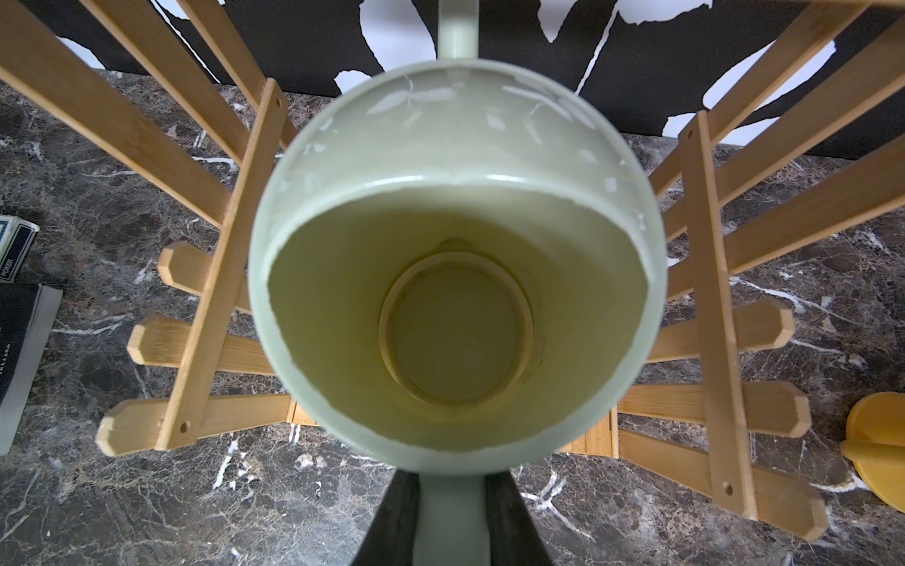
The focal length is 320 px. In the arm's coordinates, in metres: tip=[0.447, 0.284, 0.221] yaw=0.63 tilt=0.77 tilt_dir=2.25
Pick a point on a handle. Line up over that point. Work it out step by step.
Handle: at (450, 531)
Where the gripper would land: (450, 471)
Offset right in the picture ≈ 0.001 m
Offset up in the picture ≈ -0.008 m
Picture right, in the arm's axes = (cos(yaw), sin(yaw)) = (cos(0.63), sin(0.63)) = (0.808, 0.589)
Picture up, in the arm's axes = (-sin(yaw), cos(yaw)) = (-0.589, 0.808)
Move = offset right × picture right + offset up × picture up = 0.001 × (0.808, 0.589) + (-0.008) × (-0.589, 0.808) = (0.006, -0.006) m
New position = tip + move = (0.447, 0.284) + (0.006, -0.006) = (0.453, 0.278) m
Length of the move = √(0.006² + (-0.006)²) = 0.008 m
Already lined up (within 0.02 m)? 0.008 < 0.02, so yes
